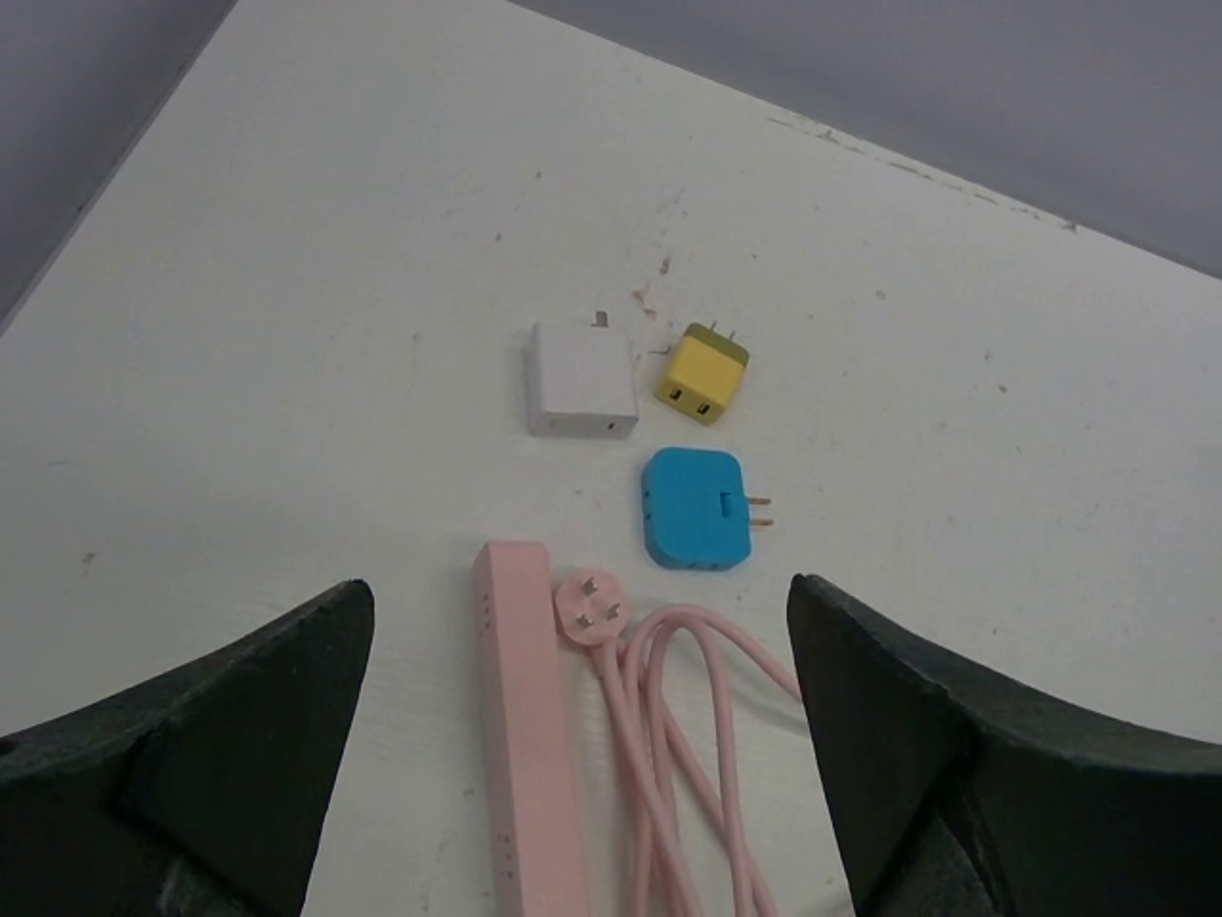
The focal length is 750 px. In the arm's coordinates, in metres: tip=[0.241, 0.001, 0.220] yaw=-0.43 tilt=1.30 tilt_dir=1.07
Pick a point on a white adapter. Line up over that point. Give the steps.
White adapter: at (579, 367)
Where the gripper would land: (480, 713)
Gap right in the picture ≈ 0.038 m
Gap up in the picture ≈ 0.177 m
Picture right, in the arm's axes = (cos(yaw), sin(yaw)) = (cos(-0.43), sin(-0.43)) = (0.909, -0.417)
Picture up, in the arm's axes = (-sin(yaw), cos(yaw)) = (0.417, 0.909)
Move = gap right × picture right + gap up × picture up = 0.038 × (0.909, -0.417) + 0.177 × (0.417, 0.909) = (0.108, 0.145) m
Goal = tip + move = (0.241, 0.001) + (0.108, 0.145) = (0.349, 0.146) m
Distance to move = √(0.108² + 0.145²) = 0.181 m
Already lined up (within 0.02 m)? 0.181 ≥ 0.02, so no
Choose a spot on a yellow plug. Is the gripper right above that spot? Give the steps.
Yellow plug: at (707, 367)
Where the gripper would land: (480, 713)
Gap right in the picture ≈ 0.112 m
Gap up in the picture ≈ 0.191 m
Picture right, in the arm's axes = (cos(yaw), sin(yaw)) = (cos(-0.43), sin(-0.43)) = (0.909, -0.417)
Picture up, in the arm's axes = (-sin(yaw), cos(yaw)) = (0.417, 0.909)
Move = gap right × picture right + gap up × picture up = 0.112 × (0.909, -0.417) + 0.191 × (0.417, 0.909) = (0.181, 0.127) m
Goal = tip + move = (0.241, 0.001) + (0.181, 0.127) = (0.422, 0.128) m
Distance to move = √(0.181² + 0.127²) = 0.221 m
Lined up (within 0.02 m)? 0.221 ≥ 0.02, so no
